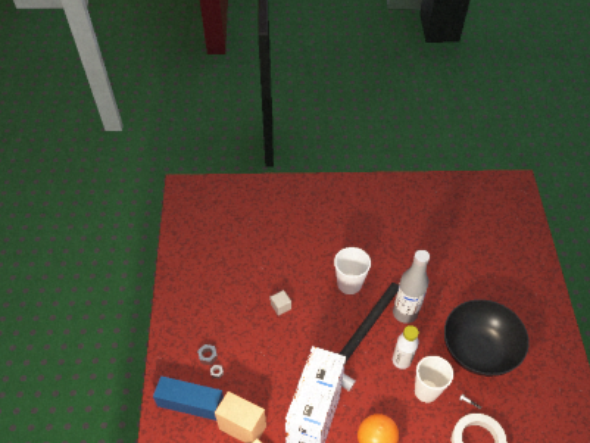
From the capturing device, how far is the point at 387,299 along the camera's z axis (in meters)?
1.478

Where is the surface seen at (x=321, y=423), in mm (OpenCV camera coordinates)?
(47, 359, 1109)

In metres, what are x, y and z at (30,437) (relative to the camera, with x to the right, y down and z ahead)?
(-0.815, 0.666, 1.936)

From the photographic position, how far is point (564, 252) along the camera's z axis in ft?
7.766

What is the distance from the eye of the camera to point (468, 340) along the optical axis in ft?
4.703

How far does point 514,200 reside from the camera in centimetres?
169.2

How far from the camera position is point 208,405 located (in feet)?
4.219

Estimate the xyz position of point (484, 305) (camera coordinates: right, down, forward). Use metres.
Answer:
(0.433, 0.192, 1.436)

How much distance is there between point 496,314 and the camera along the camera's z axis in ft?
4.715

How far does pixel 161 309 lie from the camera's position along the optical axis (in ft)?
4.882

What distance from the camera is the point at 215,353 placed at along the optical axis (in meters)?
1.396

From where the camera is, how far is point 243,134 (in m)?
2.731
